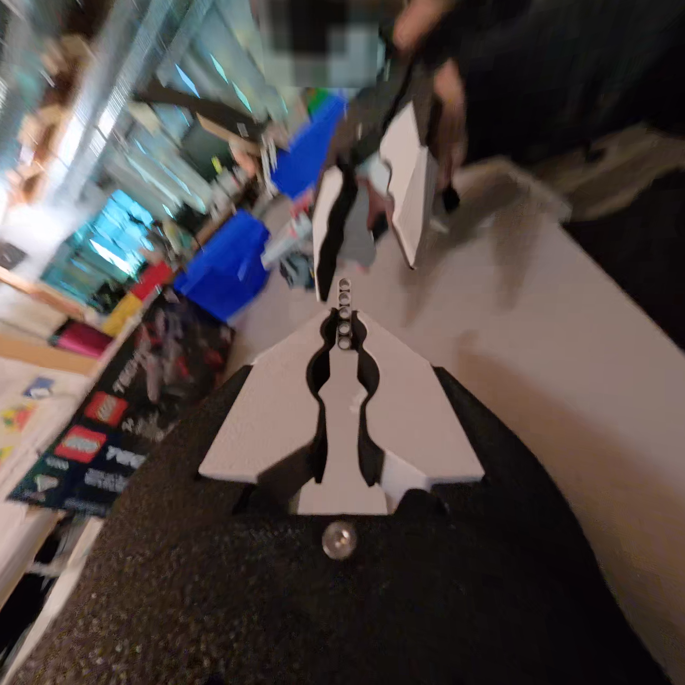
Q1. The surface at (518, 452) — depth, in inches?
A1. 2.7 in

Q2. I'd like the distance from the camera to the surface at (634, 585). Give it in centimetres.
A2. 10.2 cm

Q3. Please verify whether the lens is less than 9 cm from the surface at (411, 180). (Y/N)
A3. N

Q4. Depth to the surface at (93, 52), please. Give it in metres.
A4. 4.117 m

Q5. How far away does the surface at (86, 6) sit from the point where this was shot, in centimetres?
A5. 373.2 cm

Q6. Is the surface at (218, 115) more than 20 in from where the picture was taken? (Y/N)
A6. Y

